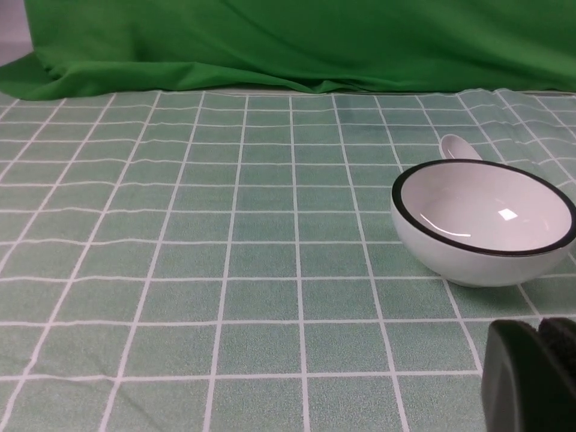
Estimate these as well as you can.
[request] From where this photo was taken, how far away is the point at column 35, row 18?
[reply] about 23.4 inches
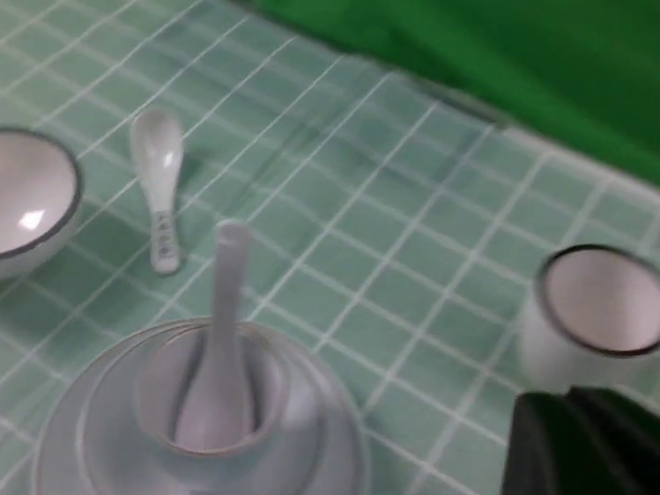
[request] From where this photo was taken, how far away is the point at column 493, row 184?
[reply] about 23.8 inches
